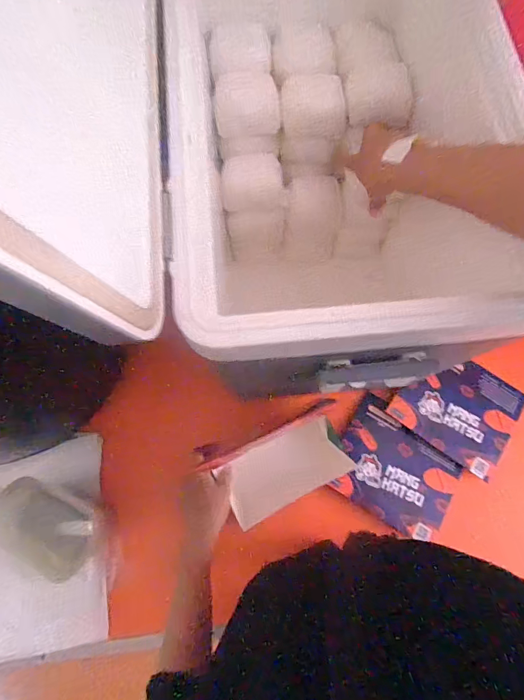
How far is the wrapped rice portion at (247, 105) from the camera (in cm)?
47.7
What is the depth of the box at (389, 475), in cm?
56.1
